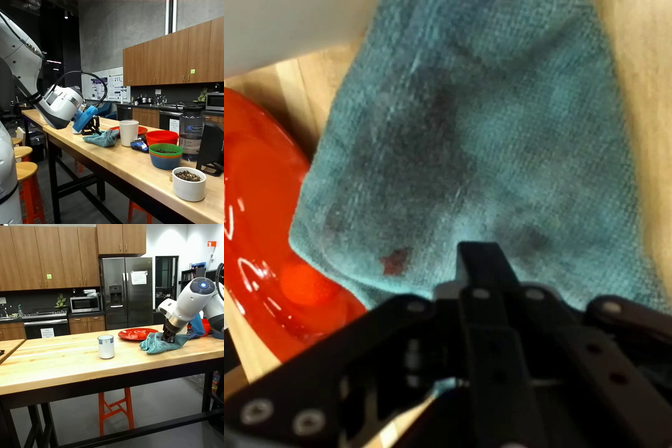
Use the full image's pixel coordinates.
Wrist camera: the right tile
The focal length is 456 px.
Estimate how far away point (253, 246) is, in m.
0.423
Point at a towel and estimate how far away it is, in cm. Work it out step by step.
Pixel: (473, 149)
Edge pixels: (316, 152), (631, 157)
Size in pixels = sqrt((631 - 316)^2 + (157 - 152)^2) = 315 px
Actual size: about 12.7 cm
Distance from the camera = focal length * actual size / size in pixels = 456 * 12.7 / 315 = 18.4 cm
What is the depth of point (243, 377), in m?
2.670
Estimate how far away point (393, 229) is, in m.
0.183
